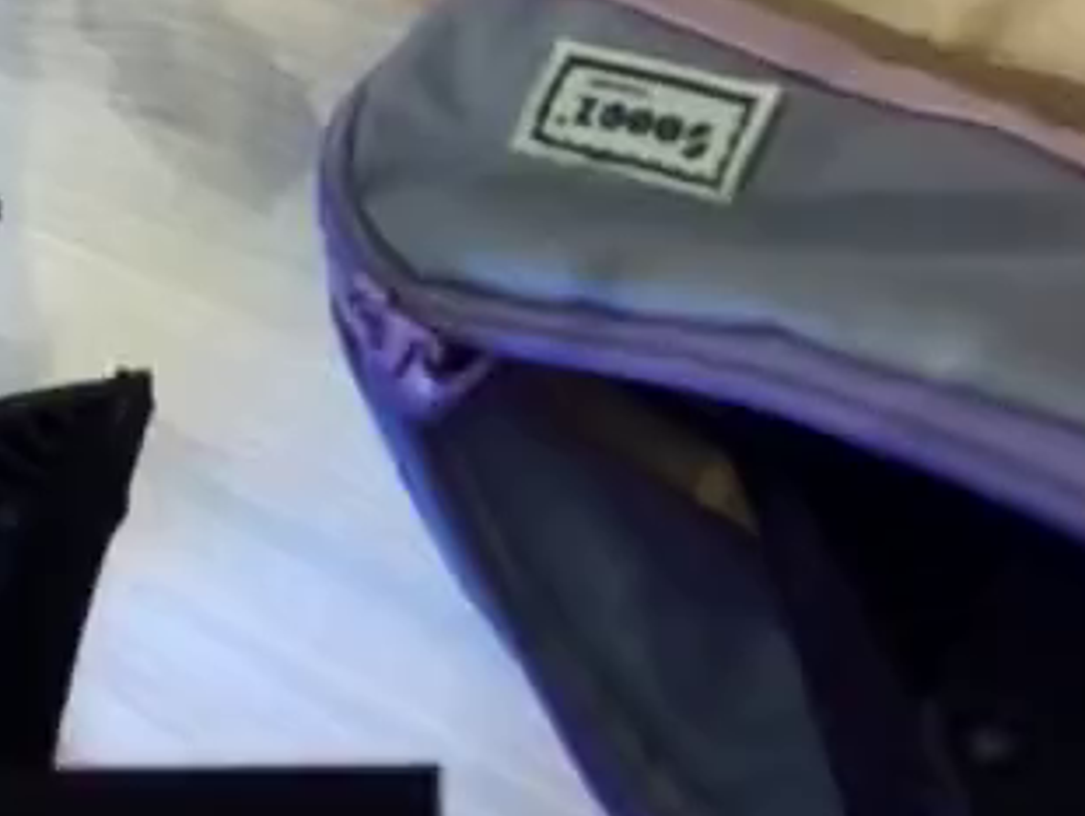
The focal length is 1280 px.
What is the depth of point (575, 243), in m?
0.182
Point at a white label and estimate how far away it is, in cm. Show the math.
Position in the image: (638, 117)
Edges: (536, 90), (757, 144)
Apparent size = sqrt((757 - 536)**2 + (144 - 90)**2) = 228 px
Real size ~ 3.7 cm
Distance = focal length * real size / apparent size = 1280 * 3.7 / 228 = 20.8 cm
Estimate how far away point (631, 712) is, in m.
0.188
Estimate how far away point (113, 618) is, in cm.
42.9
